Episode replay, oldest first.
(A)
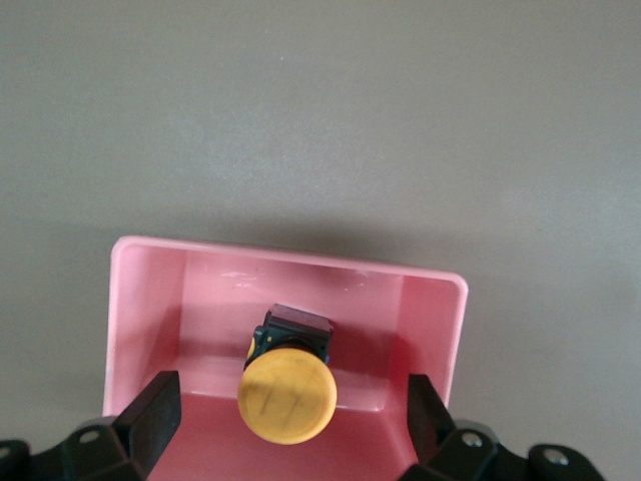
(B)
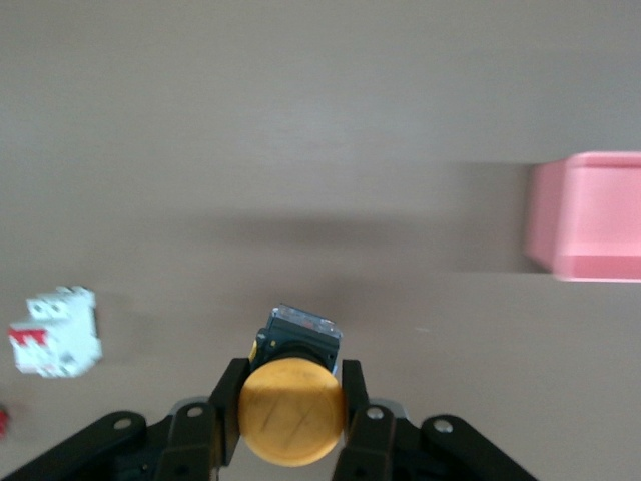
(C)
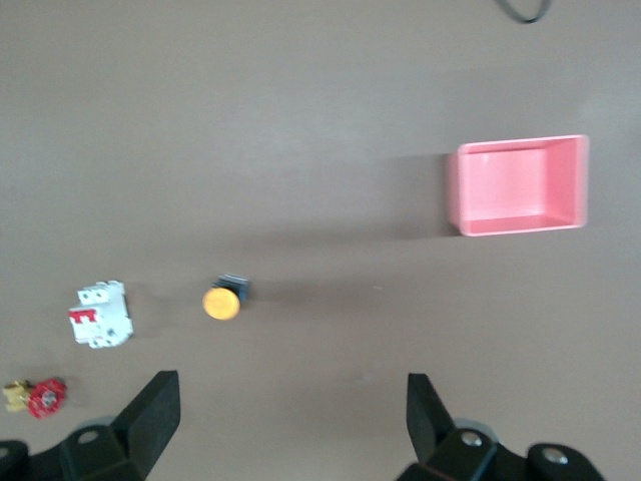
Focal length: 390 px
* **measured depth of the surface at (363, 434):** 579mm
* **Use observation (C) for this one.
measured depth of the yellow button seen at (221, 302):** 461mm
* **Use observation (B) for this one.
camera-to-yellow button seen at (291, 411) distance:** 133mm
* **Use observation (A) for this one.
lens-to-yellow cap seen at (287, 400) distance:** 150mm
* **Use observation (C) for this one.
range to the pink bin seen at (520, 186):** 523mm
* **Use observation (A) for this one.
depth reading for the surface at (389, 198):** 227mm
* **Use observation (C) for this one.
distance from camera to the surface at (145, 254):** 529mm
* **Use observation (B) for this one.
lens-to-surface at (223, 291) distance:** 407mm
